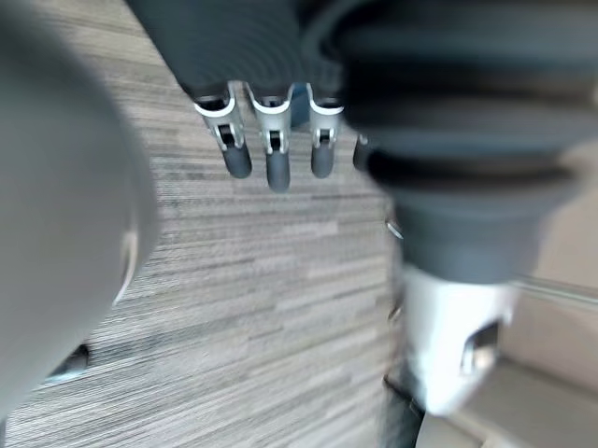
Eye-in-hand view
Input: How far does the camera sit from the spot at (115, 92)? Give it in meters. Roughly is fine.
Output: 0.47 m
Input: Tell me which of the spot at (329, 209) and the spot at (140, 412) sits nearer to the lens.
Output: the spot at (140, 412)
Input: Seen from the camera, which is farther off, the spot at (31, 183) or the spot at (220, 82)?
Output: the spot at (31, 183)
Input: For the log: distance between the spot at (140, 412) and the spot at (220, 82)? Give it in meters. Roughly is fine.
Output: 0.69 m
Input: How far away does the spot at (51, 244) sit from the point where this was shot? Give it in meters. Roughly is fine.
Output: 0.13 m
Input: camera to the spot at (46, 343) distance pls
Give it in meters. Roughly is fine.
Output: 0.14 m
